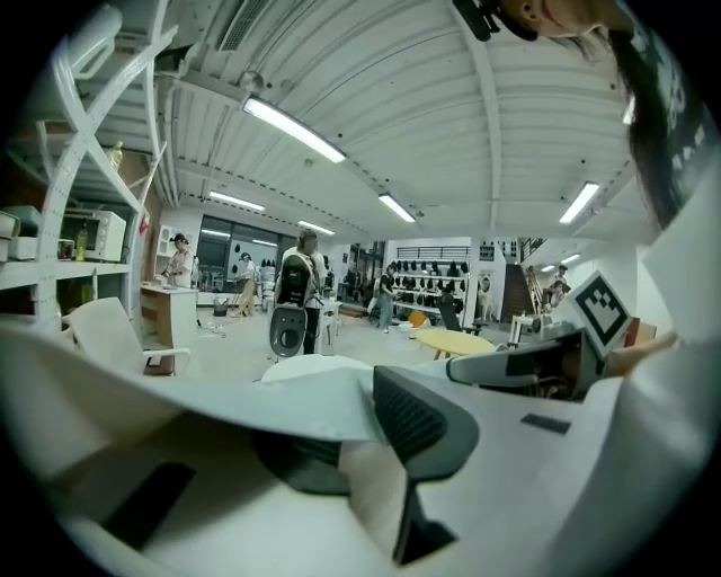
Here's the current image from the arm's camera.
the point at column 489, row 206 range from camera: 2.68 m
the point at column 380, row 334 depth: 3.57 m
the point at column 452, row 179 distance from viewpoint: 2.26 m
depth of the point at column 492, row 187: 1.90 m
measured depth of the point at column 434, row 287: 3.84 m
direct distance the point at column 355, row 171–the point at column 380, row 334: 3.10 m
dist the point at column 492, row 187 to the point at column 336, row 320: 3.00 m
